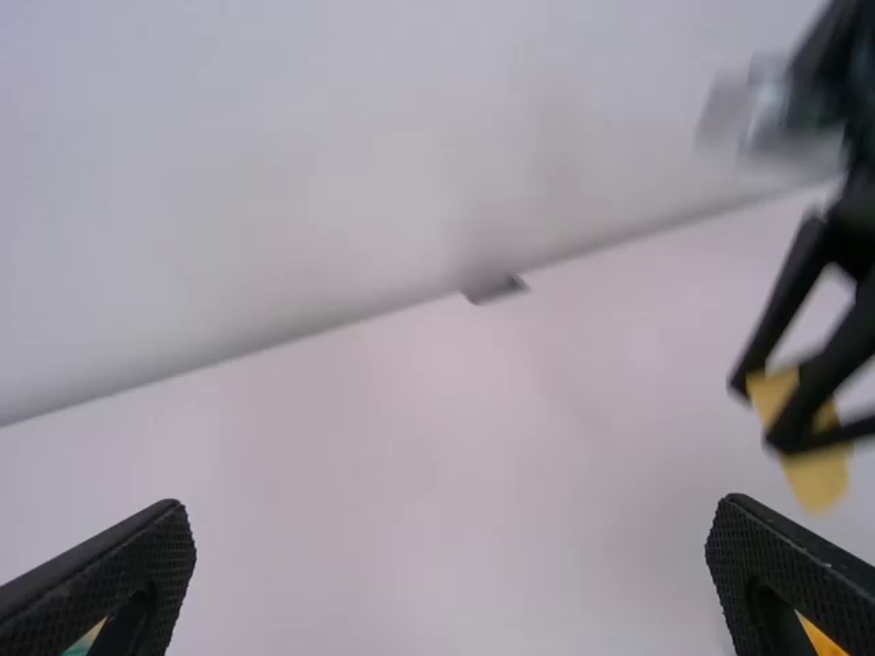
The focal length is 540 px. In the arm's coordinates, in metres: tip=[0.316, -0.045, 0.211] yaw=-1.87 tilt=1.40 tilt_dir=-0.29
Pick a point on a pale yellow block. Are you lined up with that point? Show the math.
Pale yellow block: pixel (815, 474)
Where the gripper would land if lowered straight down: below the image
Gap right in the image: about 0.127 m
Gap up in the image: about 0.070 m
Image right, in the arm's axes = (cos(yaw), sin(yaw)) = (cos(-1.87), sin(-1.87)) = (-0.295, -0.956)
Image up, in the arm's axes = (-sin(yaw), cos(yaw)) = (0.956, -0.295)
Move = gap right * image right + gap up * image up = 0.127 * (-0.295, -0.956) + 0.070 * (0.956, -0.295) = (0.029, -0.142) m
Goal = tip + move = (0.316, -0.045) + (0.029, -0.142) = (0.345, -0.187) m
Length of the move = sqrt(0.029^2 + (-0.142)^2) = 0.145 m
Lined up (within 0.02 m)? 0.145 >= 0.02, so no
